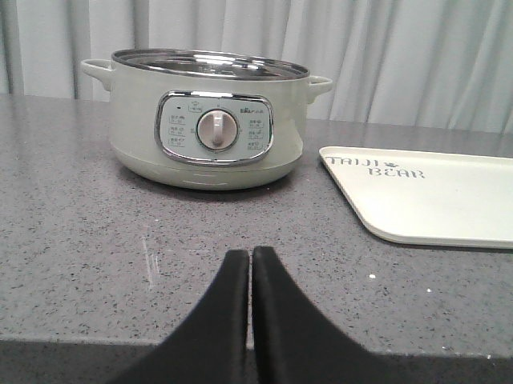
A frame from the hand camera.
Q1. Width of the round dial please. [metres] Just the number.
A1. 0.039

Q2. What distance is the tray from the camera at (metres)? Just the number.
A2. 0.471

